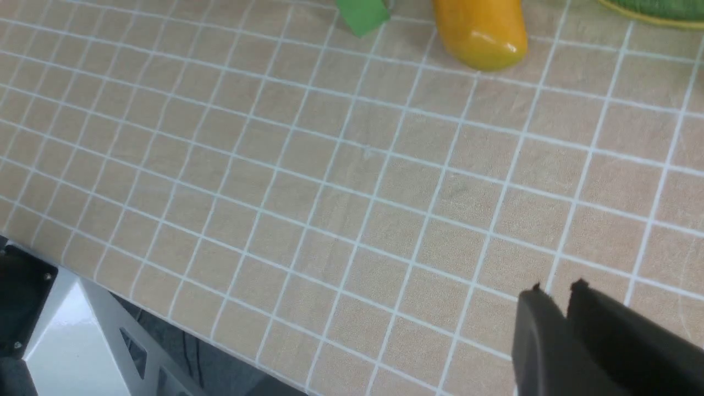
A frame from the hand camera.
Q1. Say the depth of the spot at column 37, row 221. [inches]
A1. 20.8 inches

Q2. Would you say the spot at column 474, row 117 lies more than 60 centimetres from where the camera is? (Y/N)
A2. N

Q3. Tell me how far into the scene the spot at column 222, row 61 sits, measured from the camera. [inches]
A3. 19.4 inches

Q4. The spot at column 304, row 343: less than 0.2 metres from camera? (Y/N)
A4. N

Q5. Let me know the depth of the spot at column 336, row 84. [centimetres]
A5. 44.2 centimetres

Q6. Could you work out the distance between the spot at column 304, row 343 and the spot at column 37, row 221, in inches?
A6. 13.2 inches

